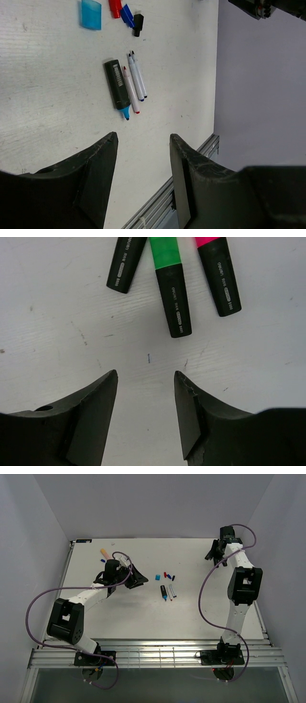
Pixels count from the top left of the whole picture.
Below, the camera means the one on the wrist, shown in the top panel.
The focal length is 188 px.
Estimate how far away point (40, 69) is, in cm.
20.3
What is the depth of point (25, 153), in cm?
20.2
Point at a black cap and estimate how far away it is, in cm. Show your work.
Position in the image: (138, 23)
Endpoints: (137, 36), (138, 14)
Span in the image = √((138 − 137)² + (36 − 14)²) = 22 px
Real span ≈ 3.4 cm
Distance = focal length × real span / span in the image = 188 × 3.4 / 22 = 29.1 cm
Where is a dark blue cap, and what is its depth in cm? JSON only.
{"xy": [126, 14], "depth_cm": 27.8}
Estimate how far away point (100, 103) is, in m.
0.276
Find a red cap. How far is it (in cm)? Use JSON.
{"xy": [114, 8], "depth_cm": 26.1}
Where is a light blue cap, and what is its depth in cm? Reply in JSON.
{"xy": [91, 14], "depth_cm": 22.8}
